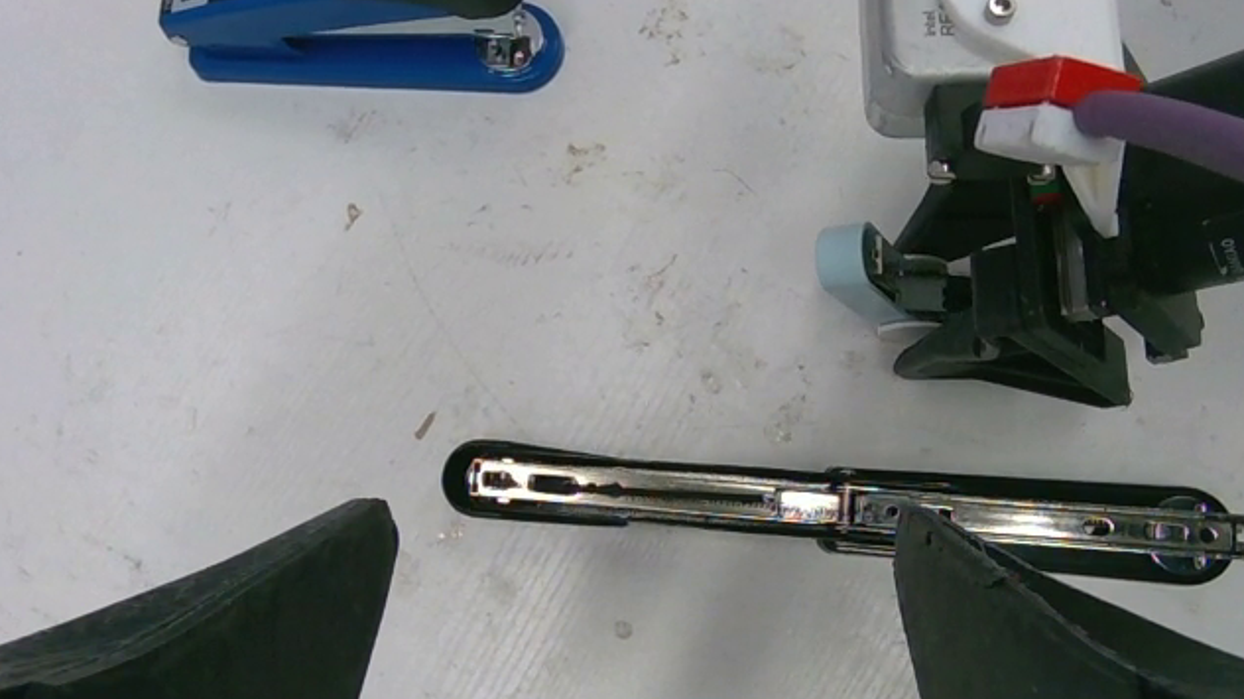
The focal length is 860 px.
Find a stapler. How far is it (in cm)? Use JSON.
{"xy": [365, 14], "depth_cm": 30.8}
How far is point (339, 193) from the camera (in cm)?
34.7
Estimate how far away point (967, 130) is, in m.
0.17
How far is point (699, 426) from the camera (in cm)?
33.1
